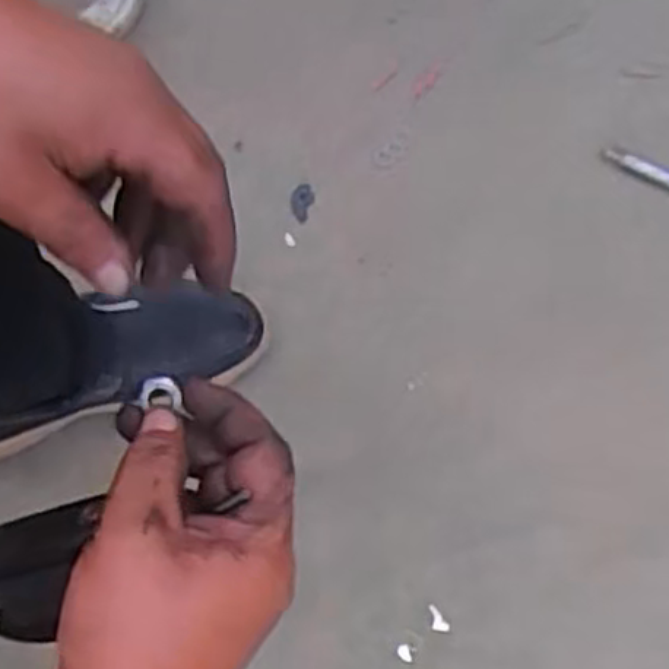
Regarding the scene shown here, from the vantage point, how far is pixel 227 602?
0.347 metres

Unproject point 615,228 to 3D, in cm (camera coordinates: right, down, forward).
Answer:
(23.8, -9.3, 86.9)

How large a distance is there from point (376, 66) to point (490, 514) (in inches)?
16.09

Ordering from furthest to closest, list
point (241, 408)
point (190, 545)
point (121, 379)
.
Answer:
point (121, 379) > point (241, 408) > point (190, 545)

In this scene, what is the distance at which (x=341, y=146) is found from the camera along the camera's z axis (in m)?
0.869

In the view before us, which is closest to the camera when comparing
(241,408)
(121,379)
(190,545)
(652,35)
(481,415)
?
(190,545)

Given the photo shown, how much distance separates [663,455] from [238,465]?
0.512m

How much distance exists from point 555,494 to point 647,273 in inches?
8.06

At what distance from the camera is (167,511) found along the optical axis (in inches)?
13.93

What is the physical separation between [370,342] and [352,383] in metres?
0.039

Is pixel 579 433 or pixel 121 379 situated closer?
pixel 121 379

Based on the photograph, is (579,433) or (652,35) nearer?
(579,433)

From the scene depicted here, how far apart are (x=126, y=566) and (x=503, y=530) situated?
469 mm

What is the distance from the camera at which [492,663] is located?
746 millimetres

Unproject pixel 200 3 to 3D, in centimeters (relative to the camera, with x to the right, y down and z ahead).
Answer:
(-12.6, -31.3, 90.5)

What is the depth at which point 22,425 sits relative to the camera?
2.333 ft

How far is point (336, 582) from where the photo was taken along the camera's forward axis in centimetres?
75.9

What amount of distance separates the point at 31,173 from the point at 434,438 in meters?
0.526

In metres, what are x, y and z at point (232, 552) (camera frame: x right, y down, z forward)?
(-0.036, 0.075, 0.355)

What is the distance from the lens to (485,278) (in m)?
0.846

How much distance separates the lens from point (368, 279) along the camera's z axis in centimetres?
84.0

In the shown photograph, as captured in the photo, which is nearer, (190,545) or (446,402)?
(190,545)

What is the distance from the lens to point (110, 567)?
34.5 cm
